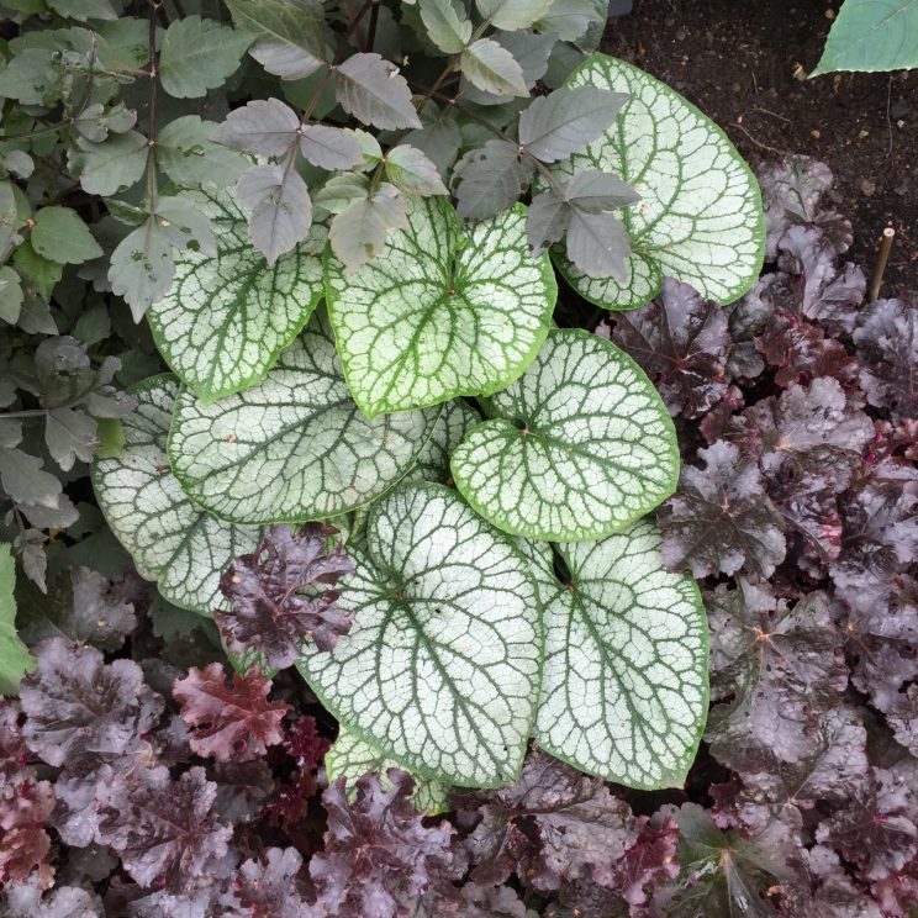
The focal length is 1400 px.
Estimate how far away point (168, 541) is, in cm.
69.1
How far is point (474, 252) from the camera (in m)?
0.673
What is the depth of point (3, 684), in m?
0.673
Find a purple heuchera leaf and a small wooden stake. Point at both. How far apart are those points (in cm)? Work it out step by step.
Purple heuchera leaf: pixel (548, 828), depth ≈ 68.5 cm
Small wooden stake: pixel (881, 263), depth ≈ 78.8 cm
Difference across the image ≈ 34.8 cm
Depth difference = 78.8 - 68.5 = 10.3 cm
Total distance = √(difference across the image² + depth difference²) = √(34.8² + 10.3²) = 36.3 cm
